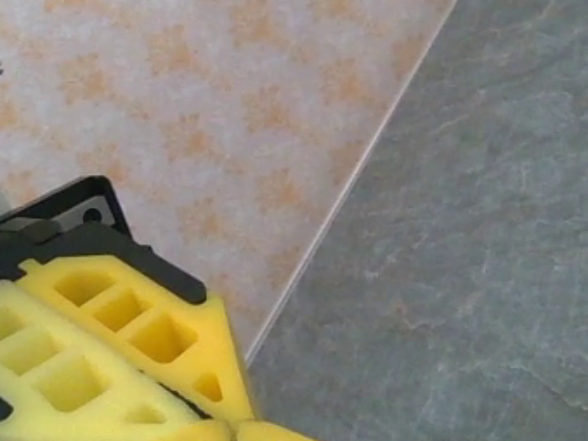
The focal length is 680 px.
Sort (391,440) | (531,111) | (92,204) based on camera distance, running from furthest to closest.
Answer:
(531,111) > (391,440) > (92,204)

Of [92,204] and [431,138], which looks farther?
[431,138]

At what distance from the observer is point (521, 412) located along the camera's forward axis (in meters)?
0.405

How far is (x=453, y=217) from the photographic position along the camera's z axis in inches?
21.29

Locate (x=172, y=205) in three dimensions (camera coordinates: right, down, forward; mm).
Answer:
(-135, -17, 743)

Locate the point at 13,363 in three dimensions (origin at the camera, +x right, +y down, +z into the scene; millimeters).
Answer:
(-49, 25, 115)

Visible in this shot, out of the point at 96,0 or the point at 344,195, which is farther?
the point at 344,195

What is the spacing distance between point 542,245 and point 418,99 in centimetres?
26.1

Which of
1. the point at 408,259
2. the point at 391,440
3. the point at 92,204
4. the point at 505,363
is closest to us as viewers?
the point at 92,204

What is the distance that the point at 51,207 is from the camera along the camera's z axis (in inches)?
6.64

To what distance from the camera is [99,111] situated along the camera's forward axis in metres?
0.692

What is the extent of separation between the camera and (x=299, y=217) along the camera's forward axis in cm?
79.8

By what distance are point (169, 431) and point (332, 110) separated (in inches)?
27.48

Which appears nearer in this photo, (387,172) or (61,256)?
(61,256)

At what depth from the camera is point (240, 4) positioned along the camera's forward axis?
2.345 feet

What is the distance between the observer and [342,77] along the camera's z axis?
30.48 inches

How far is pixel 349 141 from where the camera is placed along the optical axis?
2.613ft

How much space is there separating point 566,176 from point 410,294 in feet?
0.486

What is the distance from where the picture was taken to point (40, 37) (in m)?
0.655

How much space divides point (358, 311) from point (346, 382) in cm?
6.3

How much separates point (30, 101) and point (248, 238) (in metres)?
0.283

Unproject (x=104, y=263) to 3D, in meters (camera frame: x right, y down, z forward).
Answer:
(-0.040, 0.009, 0.140)

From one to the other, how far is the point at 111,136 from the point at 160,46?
0.108 meters
